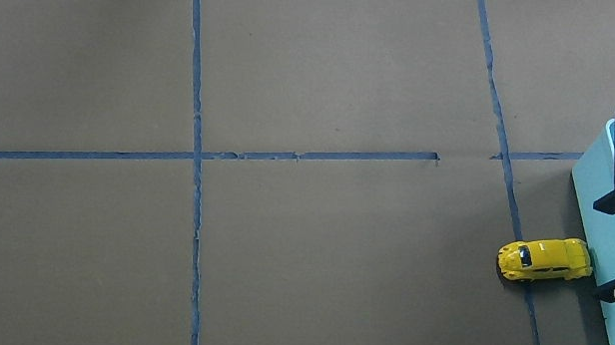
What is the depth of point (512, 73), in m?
0.943
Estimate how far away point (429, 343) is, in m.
0.817
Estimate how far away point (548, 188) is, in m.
0.890
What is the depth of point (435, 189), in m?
0.888
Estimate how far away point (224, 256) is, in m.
0.852
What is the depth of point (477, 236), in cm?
86.1
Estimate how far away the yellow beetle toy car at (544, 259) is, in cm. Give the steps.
Edge pixels: (498, 259), (590, 259)
Actual span: about 10.5 cm
Span in the image = 590 - 498 = 92 px
Focal length: about 700 px
Depth = focal length * actual span / span in the image = 700 * 10.5 / 92 = 79.9 cm
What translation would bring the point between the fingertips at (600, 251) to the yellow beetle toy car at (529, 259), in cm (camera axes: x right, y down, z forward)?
0.8, 1.2, 16.2
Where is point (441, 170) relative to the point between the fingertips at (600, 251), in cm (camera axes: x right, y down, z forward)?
-6.7, -10.0, 24.6
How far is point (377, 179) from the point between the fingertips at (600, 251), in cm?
29.6
